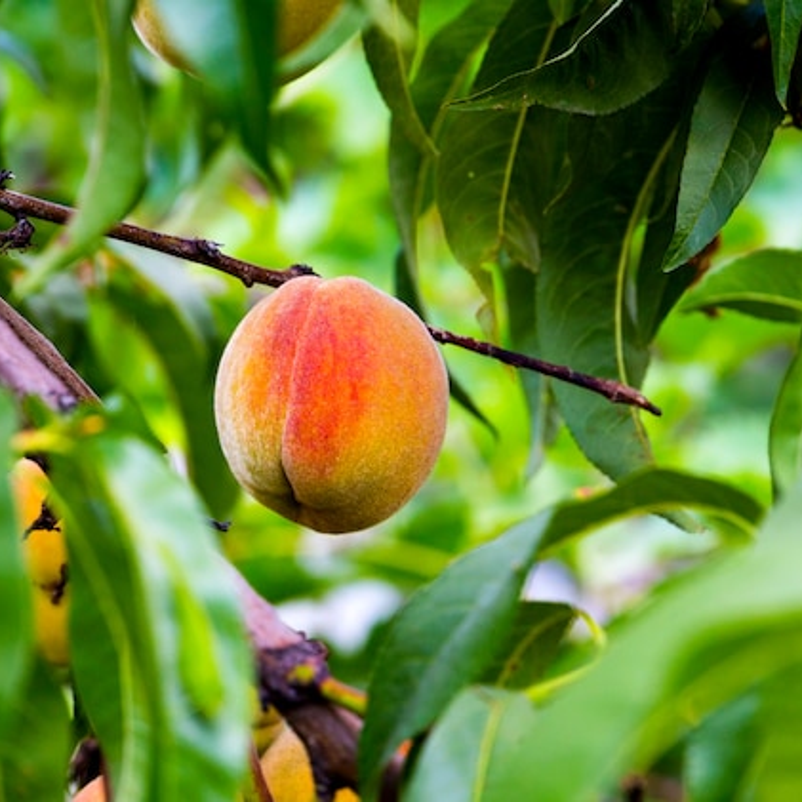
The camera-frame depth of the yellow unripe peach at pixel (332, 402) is 66.3 centimeters.
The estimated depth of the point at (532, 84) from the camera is 64.6 centimeters.
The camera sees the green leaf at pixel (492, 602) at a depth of 53.0 centimeters.
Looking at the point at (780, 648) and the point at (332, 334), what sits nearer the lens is the point at (780, 648).
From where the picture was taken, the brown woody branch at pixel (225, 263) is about 64.6 centimeters away.
